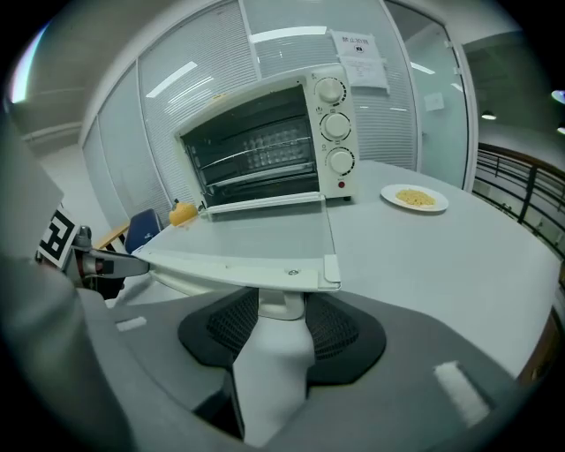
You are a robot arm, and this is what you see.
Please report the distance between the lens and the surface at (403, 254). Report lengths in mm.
127 mm.
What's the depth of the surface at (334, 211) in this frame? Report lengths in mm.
257 mm.
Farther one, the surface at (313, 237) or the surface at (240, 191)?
The surface at (240, 191).
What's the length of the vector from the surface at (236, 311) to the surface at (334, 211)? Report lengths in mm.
238 mm.
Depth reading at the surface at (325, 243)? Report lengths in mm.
180 mm.
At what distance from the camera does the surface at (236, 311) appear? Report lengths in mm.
75 mm.
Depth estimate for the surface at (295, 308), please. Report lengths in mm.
99 mm.
